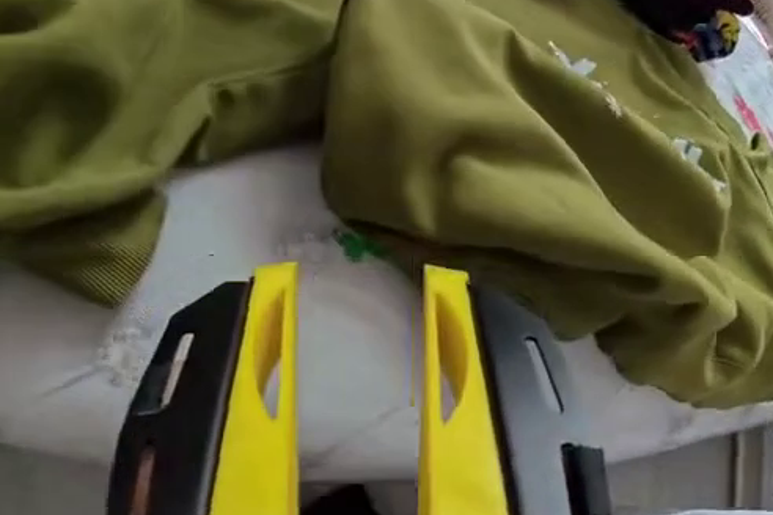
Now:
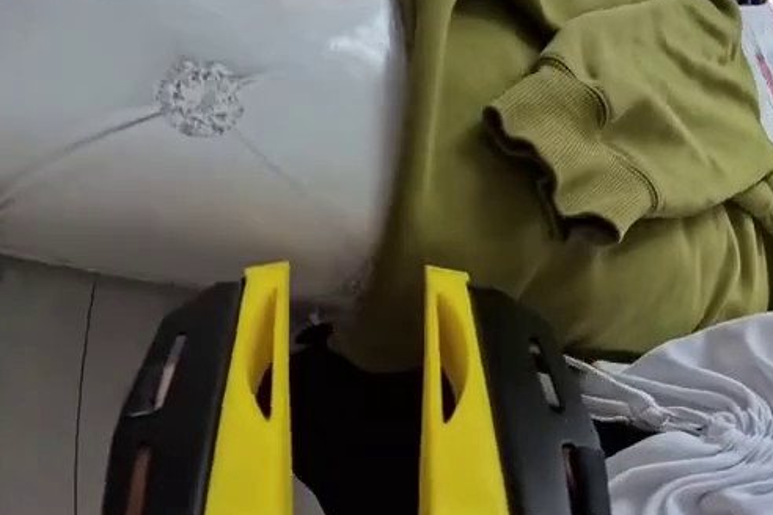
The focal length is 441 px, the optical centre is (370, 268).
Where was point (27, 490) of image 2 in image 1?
out of view
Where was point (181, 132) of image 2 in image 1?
[112, 386]
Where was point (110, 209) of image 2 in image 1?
[74, 439]
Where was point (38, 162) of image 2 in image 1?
[20, 409]
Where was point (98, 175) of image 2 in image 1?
[61, 418]
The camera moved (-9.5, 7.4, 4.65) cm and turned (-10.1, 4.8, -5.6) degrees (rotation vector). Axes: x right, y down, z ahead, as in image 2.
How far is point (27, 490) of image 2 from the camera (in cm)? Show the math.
In image 1: out of view, so can't triangulate
Estimated depth ≈ 77.0 cm
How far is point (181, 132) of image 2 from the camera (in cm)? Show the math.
In image 1: (112, 386)
Lens distortion: too large to triangulate
Estimated depth ≈ 18.1 cm
